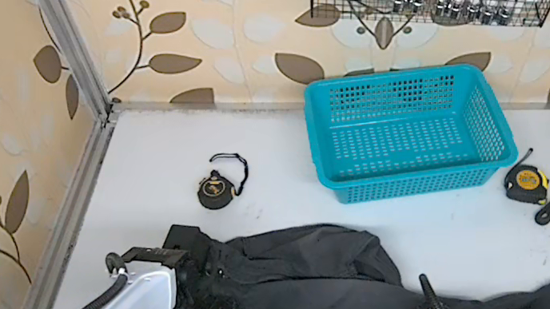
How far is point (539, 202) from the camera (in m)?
1.066
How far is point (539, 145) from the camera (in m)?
1.164
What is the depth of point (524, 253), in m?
1.022
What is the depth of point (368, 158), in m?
1.149
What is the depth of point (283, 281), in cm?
91.1
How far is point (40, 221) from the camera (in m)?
1.053
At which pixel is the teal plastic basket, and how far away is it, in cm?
(409, 132), 119.2 cm
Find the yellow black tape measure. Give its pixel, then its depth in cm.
(526, 183), 107.5 cm
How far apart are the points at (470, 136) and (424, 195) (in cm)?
17.6
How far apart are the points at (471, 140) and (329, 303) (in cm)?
47.2
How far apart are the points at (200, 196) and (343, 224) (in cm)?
26.2
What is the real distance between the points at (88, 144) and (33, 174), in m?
0.221
